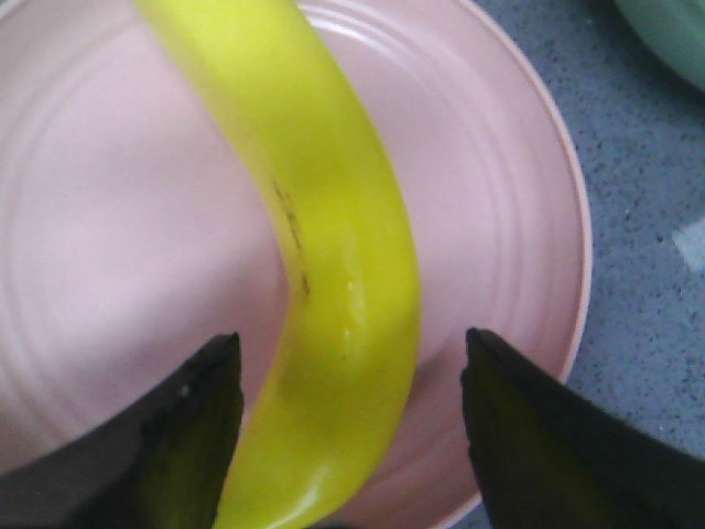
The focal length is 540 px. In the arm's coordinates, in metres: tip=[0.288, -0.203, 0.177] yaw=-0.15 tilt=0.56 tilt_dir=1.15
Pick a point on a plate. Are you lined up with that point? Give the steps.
Plate: pixel (140, 254)
Spot straight below the gripper: (338, 390)
Gap right in the image ≈ -0.056 m
Gap up in the image ≈ 0.037 m
Image right, in the arm's axes = (cos(yaw), sin(yaw)) = (cos(-0.15), sin(-0.15)) = (0.989, -0.149)
Image up, in the arm's axes = (-sin(yaw), cos(yaw)) = (0.149, 0.989)
Move = gap right * image right + gap up * image up = -0.056 * (0.989, -0.149) + 0.037 * (0.149, 0.989) = (-0.050, 0.045) m
New position = tip + move = (0.288, -0.203) + (-0.050, 0.045) = (0.238, -0.158) m
Length of the move = sqrt((-0.050)^2 + 0.045^2) = 0.067 m
Lined up (within 0.02 m)? 0.067 >= 0.02, so no
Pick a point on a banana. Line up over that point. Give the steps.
Banana: pixel (262, 72)
Spot straight below the gripper: (338, 390)
Gap right in the image ≈ -0.023 m
Gap up in the image ≈ 0.077 m
Image right, in the arm's axes = (cos(yaw), sin(yaw)) = (cos(-0.15), sin(-0.15)) = (0.989, -0.149)
Image up, in the arm's axes = (-sin(yaw), cos(yaw)) = (0.149, 0.989)
Move = gap right * image right + gap up * image up = -0.023 * (0.989, -0.149) + 0.077 * (0.149, 0.989) = (-0.011, 0.080) m
New position = tip + move = (0.288, -0.203) + (-0.011, 0.080) = (0.277, -0.123) m
Length of the move = sqrt((-0.011)^2 + 0.080^2) = 0.081 m
Lined up already (within 0.02 m)? 0.081 >= 0.02, so no
